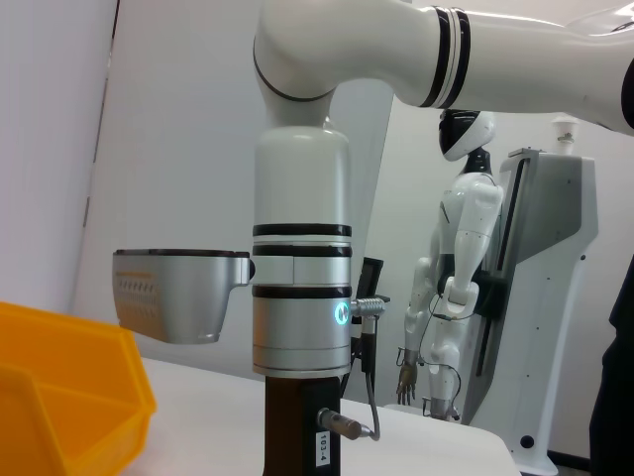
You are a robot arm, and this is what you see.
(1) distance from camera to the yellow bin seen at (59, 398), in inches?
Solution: 20.0in
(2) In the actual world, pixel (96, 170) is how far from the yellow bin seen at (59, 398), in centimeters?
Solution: 43.0cm
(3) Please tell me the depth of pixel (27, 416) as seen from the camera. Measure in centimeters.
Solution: 37.8cm
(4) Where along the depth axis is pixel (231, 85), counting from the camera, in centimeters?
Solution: 83.2cm
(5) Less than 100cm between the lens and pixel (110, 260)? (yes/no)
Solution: yes
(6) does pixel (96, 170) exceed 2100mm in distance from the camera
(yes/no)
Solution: no
